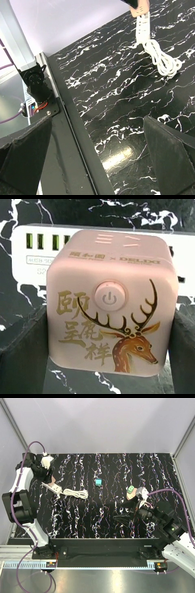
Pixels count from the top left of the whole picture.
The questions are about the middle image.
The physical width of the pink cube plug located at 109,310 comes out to 5.5 cm.
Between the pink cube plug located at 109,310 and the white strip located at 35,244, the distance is 13.3 cm.
